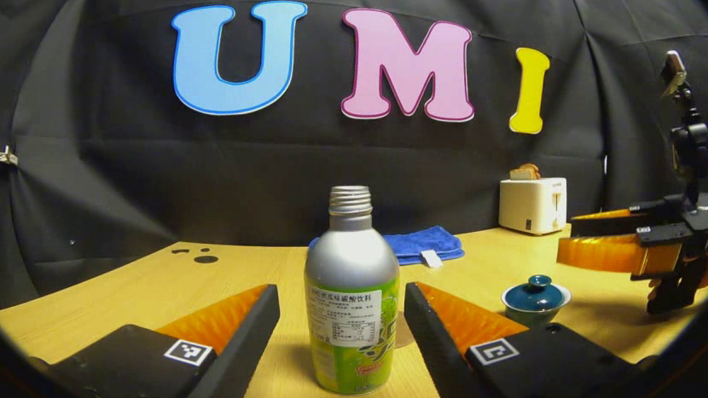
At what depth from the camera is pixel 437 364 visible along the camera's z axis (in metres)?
0.085

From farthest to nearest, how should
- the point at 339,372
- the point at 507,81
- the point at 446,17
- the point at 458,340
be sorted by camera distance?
the point at 507,81
the point at 446,17
the point at 339,372
the point at 458,340

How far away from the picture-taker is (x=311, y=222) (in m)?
0.548

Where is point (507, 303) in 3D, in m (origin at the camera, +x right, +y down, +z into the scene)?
(0.139, 0.115, 0.209)

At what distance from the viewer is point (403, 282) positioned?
37.8 cm

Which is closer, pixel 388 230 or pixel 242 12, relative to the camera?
pixel 242 12

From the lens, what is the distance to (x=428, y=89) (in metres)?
0.539

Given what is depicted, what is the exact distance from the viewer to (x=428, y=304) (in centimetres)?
12.3

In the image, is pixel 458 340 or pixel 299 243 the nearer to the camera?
pixel 458 340

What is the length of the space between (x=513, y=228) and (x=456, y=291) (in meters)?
0.481

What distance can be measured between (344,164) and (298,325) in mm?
359

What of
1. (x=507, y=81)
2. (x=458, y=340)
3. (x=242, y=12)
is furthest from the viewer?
(x=507, y=81)

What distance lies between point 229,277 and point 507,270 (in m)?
0.427

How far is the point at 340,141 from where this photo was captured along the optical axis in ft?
1.689

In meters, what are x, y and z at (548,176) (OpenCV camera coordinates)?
(0.666, -0.060, 0.775)

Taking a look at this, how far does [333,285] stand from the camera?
0.137 meters

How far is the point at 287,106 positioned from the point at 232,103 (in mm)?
102

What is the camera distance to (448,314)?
0.111 metres

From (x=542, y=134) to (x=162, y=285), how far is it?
1032mm

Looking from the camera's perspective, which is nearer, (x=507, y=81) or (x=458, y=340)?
(x=458, y=340)

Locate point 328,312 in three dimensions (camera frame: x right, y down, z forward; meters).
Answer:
(-0.013, 0.072, 0.140)

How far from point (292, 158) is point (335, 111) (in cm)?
13.1

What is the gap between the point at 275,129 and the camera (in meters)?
0.468
